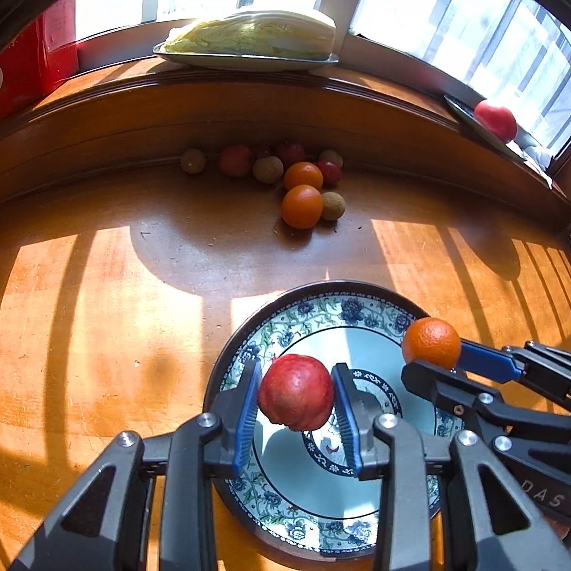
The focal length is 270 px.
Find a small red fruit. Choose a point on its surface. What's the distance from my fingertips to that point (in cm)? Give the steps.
Where the fingertips would meet: at (292, 369), depth ≈ 13.1 cm
Small red fruit: at (296, 393), depth ≈ 9.7 cm
Ahead = object depth - fingertip depth = 9.7 - 13.1 = -3.4 cm
Right of the fingertips ≈ 0.1 cm
Down from the fingertips ≈ 0.1 cm
Total distance = sqrt(ahead^2 + right^2 + down^2) = sqrt((-3.4)^2 + 0.1^2 + 0.1^2) = 3.4 cm
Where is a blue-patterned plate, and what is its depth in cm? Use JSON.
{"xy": [296, 494], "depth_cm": 12.2}
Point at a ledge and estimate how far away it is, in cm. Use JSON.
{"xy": [132, 113], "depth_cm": 16.5}
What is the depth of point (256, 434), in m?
0.135
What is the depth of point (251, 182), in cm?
22.9
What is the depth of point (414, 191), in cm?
28.5
